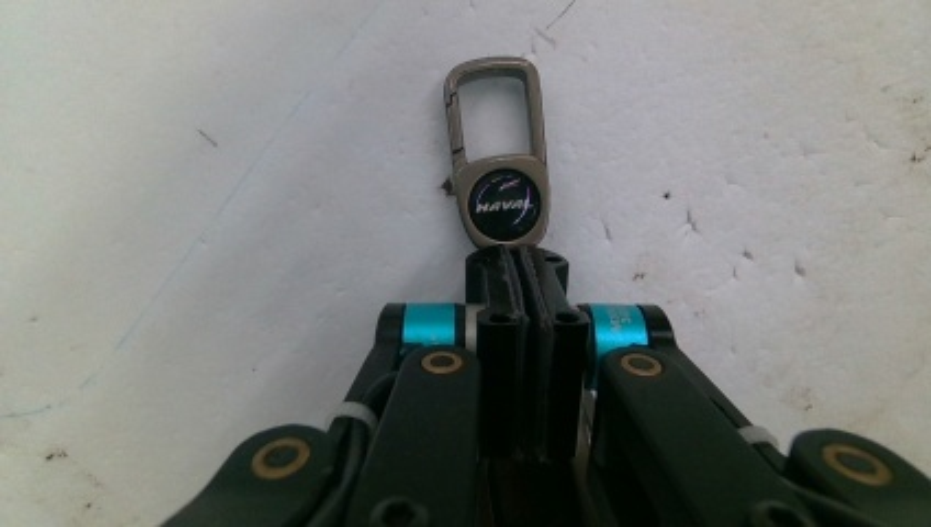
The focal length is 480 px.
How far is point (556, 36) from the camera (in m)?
0.110
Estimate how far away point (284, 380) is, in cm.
11.5
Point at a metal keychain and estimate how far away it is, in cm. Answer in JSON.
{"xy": [499, 183], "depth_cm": 8.9}
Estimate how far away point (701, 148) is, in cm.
11.3
